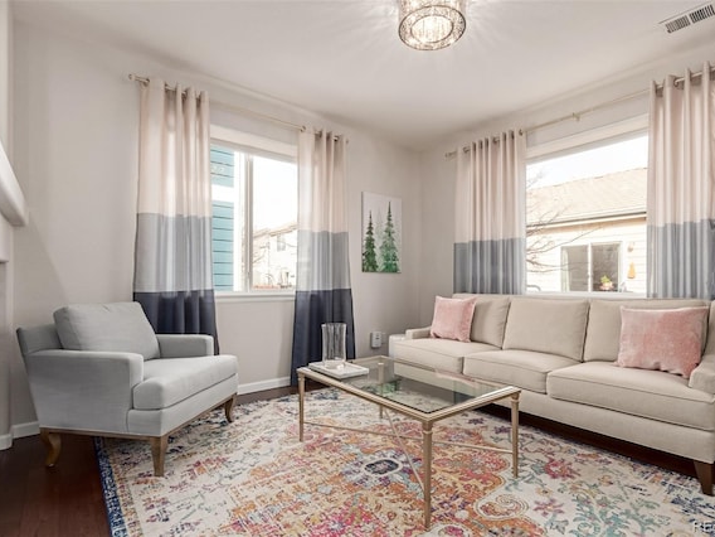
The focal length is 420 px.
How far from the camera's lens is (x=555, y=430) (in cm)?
260

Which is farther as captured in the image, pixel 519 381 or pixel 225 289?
pixel 225 289

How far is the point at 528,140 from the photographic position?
146 inches

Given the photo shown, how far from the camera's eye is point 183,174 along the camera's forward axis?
310 cm

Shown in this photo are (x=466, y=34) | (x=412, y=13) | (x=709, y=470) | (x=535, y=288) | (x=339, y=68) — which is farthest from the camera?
(x=535, y=288)

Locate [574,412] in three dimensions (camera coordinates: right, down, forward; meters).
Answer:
(1.24, 0.82, 2.33)

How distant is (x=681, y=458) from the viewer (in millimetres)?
2193

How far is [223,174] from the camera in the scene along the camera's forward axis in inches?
143

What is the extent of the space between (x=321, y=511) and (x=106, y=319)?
65.2 inches

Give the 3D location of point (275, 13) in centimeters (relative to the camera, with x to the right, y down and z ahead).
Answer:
(-48, -149, 244)

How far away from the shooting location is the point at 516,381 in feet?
8.74

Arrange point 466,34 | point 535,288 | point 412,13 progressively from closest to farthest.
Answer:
point 412,13 → point 466,34 → point 535,288

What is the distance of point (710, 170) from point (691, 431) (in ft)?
5.68

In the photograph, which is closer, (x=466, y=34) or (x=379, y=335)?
(x=466, y=34)

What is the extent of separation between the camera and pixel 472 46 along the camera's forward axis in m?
2.71

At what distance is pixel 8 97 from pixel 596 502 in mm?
3570

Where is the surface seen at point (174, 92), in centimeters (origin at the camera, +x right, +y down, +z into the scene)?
(-134, -129, 309)

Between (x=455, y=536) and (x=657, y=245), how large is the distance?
2455 millimetres

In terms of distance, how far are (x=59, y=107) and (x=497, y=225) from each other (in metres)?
3.44

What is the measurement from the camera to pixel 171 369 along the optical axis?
2314 mm

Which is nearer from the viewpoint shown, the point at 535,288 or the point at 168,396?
the point at 168,396

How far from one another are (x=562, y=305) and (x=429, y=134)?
225 cm

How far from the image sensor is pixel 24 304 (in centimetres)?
258
